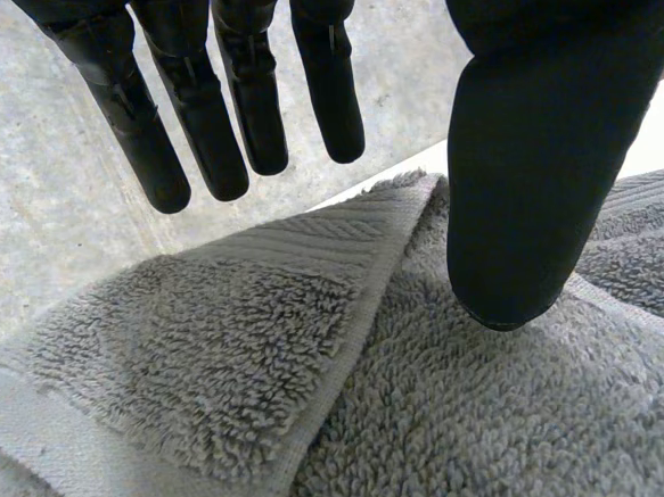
- lens-to-spot at pixel 193,216 distance (cm): 57.7
- farther target (the spot at pixel 366,112, the spot at pixel 165,217): spot at pixel 366,112
- range the spot at pixel 325,171 to the spot at pixel 366,112 (cm): 12.4
- the spot at pixel 450,51 camera depth (cm): 80.2
- depth at the spot at pixel 148,218 (cm): 54.7
